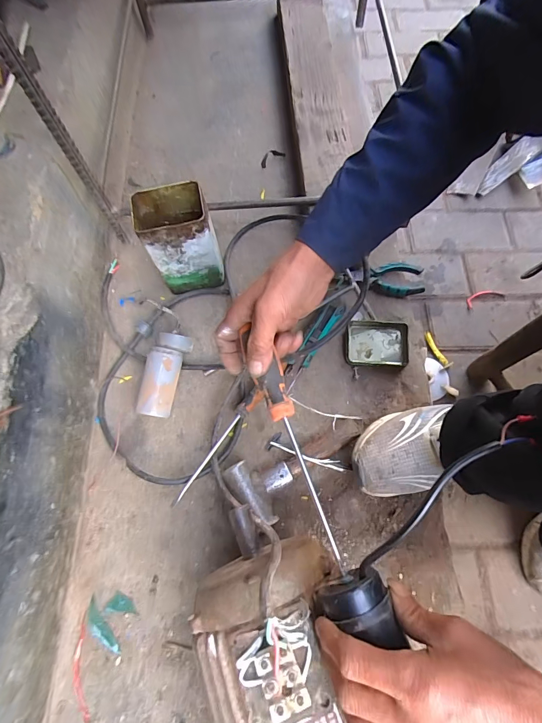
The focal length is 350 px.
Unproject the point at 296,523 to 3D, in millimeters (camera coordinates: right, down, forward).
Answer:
(35, 226, 490)

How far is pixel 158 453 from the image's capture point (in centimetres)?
52.2

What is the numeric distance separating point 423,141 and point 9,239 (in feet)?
1.59

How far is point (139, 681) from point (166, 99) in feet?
3.50

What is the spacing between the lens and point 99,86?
2.216ft

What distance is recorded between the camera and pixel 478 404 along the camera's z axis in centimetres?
39.7

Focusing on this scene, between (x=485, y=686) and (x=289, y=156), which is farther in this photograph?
(x=289, y=156)

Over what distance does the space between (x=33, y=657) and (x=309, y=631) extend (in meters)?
0.33

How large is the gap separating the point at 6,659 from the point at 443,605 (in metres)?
0.51

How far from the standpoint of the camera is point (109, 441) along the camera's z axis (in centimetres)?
52.2

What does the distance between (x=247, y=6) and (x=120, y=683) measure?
4.421ft

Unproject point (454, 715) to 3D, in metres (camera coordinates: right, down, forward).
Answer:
(0.111, 0.213, 0.210)

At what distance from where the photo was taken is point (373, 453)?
1.476ft

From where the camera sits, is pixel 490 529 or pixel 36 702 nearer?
pixel 36 702

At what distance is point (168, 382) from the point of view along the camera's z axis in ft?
1.66

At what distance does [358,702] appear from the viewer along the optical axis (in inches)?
9.38

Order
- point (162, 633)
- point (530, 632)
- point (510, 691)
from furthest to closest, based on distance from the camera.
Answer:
point (530, 632) > point (162, 633) > point (510, 691)

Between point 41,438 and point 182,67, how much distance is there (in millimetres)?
943

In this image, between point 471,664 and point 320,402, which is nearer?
point 471,664

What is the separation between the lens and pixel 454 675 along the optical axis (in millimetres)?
220

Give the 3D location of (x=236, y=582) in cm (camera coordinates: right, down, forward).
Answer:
(-3.2, 20.4, 32.3)

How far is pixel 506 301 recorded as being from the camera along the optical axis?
0.80 meters

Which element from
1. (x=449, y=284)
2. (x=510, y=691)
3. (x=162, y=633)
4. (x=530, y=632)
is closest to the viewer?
(x=510, y=691)
